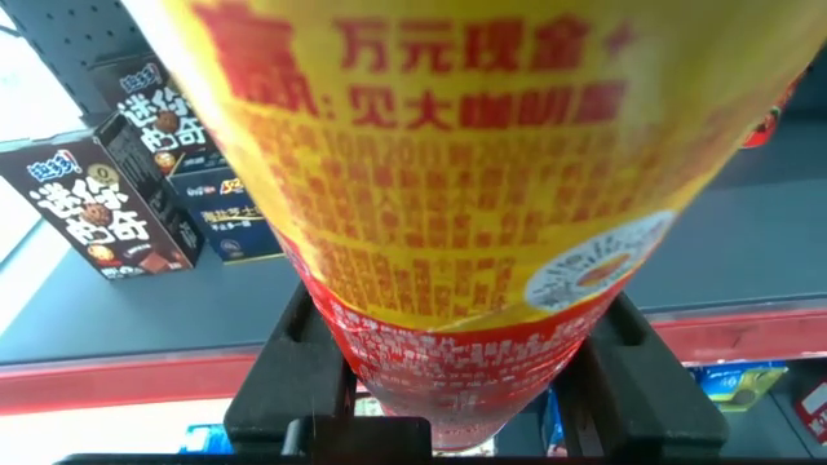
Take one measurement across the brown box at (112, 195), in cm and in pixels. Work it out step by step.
Actual size ≈ 15.0 cm
Endpoints: (53, 137), (187, 268)
Size in pixels = √((187 − 53)² + (268 − 137)²) = 187 px
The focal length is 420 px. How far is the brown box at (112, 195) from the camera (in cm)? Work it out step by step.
Distance from the camera = focal length × actual size ÷ size in pixels = 420 × 15.0 ÷ 187 = 33.7 cm
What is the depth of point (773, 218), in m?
0.371
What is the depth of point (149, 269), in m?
0.401
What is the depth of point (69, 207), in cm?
34.2
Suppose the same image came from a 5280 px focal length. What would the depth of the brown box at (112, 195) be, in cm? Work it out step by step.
Distance from the camera = focal length × actual size ÷ size in pixels = 5280 × 15.0 ÷ 187 = 423.5 cm
